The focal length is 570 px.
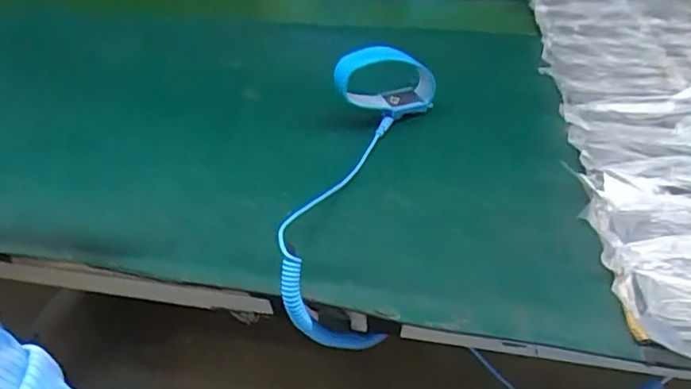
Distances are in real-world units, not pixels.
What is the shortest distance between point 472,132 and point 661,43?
0.17m

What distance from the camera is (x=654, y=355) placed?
9.81 inches

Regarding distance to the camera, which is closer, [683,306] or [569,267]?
[683,306]

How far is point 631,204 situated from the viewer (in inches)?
11.98

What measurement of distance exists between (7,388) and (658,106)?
0.41 meters

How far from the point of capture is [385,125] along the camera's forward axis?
408mm

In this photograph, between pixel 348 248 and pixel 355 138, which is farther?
pixel 355 138

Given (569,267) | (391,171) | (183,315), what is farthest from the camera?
(183,315)

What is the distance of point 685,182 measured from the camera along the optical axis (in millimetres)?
317

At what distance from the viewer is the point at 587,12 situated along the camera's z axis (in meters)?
0.54

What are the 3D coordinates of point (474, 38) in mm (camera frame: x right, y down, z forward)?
(121, -146, 536)

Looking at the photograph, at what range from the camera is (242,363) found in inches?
45.31

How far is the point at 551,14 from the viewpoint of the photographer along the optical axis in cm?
55.2

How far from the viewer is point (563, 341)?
25.3 centimetres

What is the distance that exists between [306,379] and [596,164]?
0.90 meters

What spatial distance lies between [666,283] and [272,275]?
0.19 m

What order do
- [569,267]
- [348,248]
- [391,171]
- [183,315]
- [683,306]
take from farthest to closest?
[183,315] > [391,171] > [348,248] > [569,267] > [683,306]

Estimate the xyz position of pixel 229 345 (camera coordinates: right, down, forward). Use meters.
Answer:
(-0.238, 0.309, 1.168)

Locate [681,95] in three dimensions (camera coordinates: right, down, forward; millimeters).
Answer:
(224, -66, 382)

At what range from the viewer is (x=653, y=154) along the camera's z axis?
13.45 inches

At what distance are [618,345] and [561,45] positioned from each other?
0.993ft

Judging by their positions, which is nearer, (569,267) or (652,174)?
(569,267)

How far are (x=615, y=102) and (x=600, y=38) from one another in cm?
11.4
